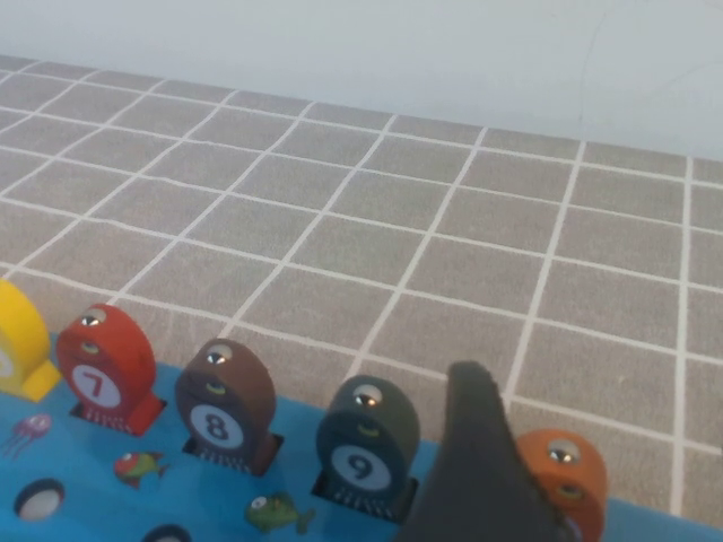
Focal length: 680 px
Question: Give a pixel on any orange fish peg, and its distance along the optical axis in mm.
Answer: (572,474), 143mm

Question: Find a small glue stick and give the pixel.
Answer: Not visible

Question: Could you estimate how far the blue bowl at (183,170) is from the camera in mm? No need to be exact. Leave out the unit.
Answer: Not visible

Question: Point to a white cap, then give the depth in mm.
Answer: No white cap in this image

